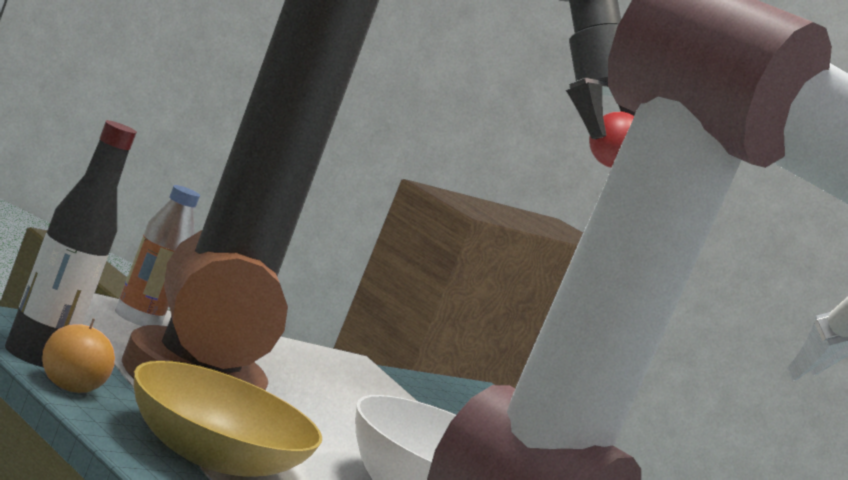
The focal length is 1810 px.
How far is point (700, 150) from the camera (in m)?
1.198
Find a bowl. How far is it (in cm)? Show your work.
Pixel: (225, 415)
Edges: (134, 389), (309, 456)
Apparent size = √((309 - 134)² + (456 - 389)²) = 187 px
Real size ≈ 16.1 cm
Distance from the camera = focal length · real size / apparent size = 1810 · 16.1 / 187 = 155.8 cm
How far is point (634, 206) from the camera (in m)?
1.208
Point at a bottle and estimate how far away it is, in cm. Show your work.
Pixel: (73, 250)
Edges: (32, 364), (121, 124)
Apparent size = √((121 - 32)² + (364 - 124)²) = 256 px
Real size ≈ 23.6 cm
Distance from the camera = focal length · real size / apparent size = 1810 · 23.6 / 256 = 166.9 cm
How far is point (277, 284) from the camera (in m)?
1.704
